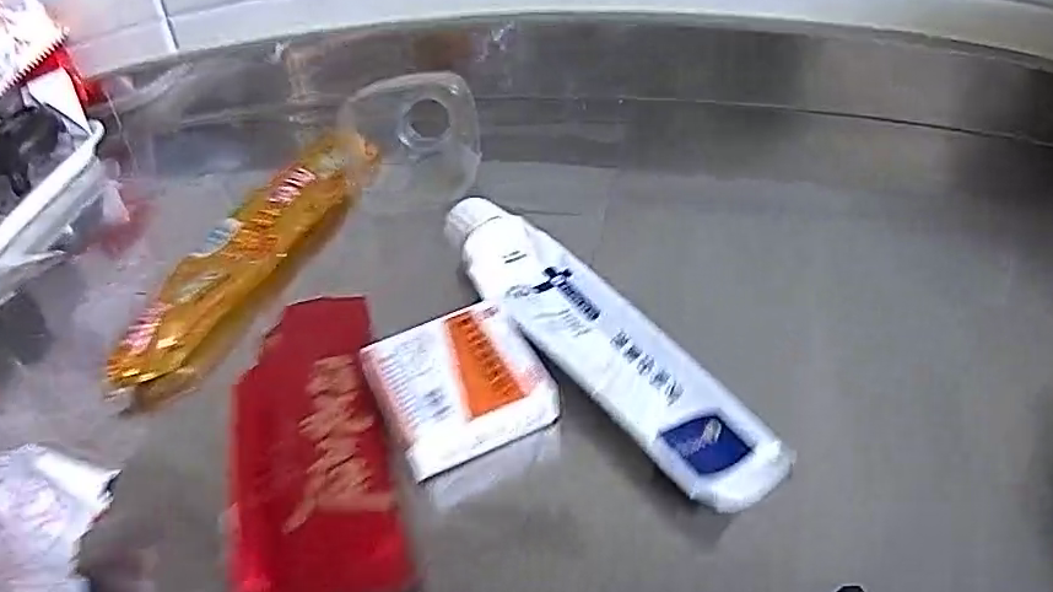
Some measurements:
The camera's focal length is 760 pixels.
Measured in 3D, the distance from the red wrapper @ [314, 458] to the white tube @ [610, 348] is 10.6 cm.
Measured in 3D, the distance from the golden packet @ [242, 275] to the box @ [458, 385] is 13.9 cm.
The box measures 5.2 cm across.
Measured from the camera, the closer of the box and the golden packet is the box.
